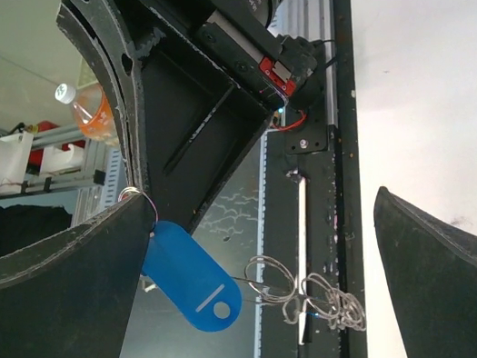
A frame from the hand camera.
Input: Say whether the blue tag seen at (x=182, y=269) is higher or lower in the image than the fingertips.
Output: lower
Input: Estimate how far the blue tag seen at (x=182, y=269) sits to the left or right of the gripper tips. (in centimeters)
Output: 2.9 left
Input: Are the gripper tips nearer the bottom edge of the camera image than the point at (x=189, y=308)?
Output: no
